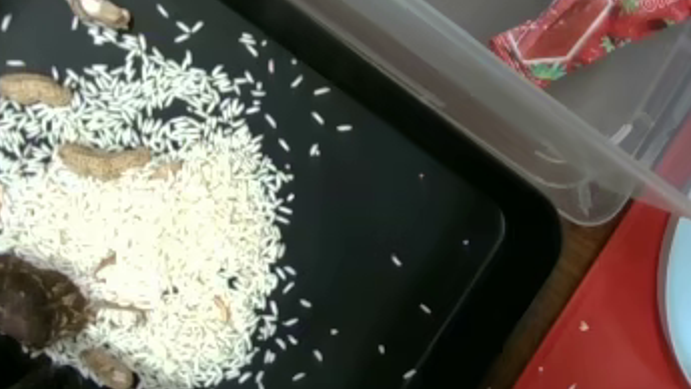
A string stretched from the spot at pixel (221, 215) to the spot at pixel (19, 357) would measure 10.0cm.
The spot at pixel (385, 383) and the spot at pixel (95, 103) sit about 18.4cm from each other.
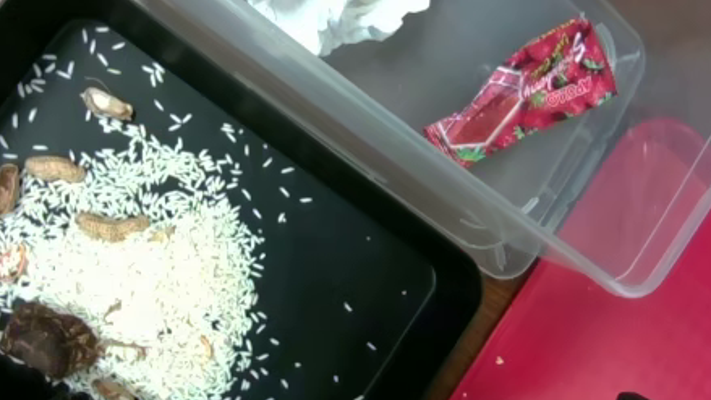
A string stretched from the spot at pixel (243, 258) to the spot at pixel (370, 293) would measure 7.8cm.
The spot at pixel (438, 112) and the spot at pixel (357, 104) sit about 12.2cm from each other.
